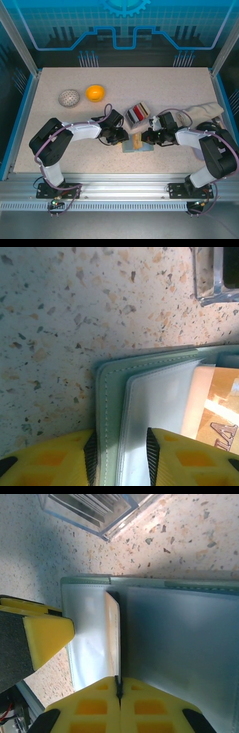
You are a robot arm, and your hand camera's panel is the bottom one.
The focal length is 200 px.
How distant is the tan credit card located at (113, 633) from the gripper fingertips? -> 1.2 inches.
